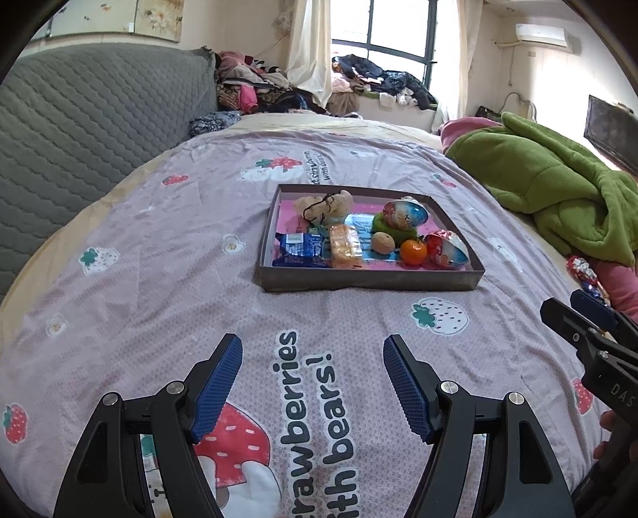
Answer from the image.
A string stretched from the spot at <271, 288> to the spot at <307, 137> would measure 707 mm.
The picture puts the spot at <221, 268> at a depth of 290 mm.
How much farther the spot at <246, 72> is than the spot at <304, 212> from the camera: 1006 mm.
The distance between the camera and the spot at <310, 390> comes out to 193 mm.
